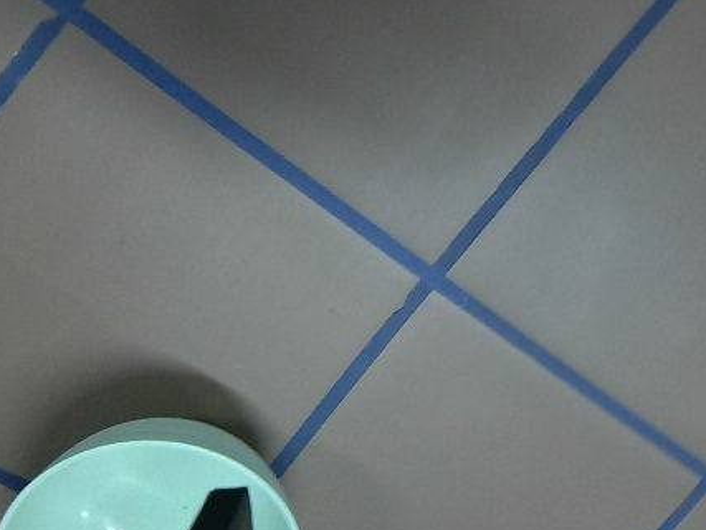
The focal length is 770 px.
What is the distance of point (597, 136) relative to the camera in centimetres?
42.2

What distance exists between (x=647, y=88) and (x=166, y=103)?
26.2cm

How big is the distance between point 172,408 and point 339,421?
0.10 meters

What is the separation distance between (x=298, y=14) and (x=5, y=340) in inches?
9.17

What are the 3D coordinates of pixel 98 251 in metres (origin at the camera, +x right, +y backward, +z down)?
(-0.134, -0.418, -0.007)

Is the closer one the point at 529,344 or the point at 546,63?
the point at 546,63

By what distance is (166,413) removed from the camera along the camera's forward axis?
0.45 metres

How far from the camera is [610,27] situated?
0.41 metres

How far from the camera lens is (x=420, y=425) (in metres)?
0.46

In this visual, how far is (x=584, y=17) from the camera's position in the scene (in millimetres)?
403

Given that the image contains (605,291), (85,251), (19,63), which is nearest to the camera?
(19,63)

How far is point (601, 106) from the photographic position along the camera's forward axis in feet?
1.37

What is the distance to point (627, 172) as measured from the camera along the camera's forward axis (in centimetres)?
42.8

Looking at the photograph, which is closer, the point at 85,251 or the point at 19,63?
the point at 19,63

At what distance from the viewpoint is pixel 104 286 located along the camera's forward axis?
0.42 meters

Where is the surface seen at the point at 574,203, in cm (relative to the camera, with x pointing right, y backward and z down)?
(12.7, -43.1, -3.5)

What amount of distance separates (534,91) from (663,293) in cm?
14.8

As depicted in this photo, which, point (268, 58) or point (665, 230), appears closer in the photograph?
point (268, 58)

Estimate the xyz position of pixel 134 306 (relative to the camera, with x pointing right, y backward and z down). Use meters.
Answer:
(-0.117, -0.429, 0.022)

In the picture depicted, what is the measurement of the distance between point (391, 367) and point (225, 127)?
0.17m

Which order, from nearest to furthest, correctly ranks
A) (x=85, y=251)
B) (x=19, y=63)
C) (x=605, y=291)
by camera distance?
(x=19, y=63), (x=85, y=251), (x=605, y=291)

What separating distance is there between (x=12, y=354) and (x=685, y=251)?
0.38m

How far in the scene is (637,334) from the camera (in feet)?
1.50
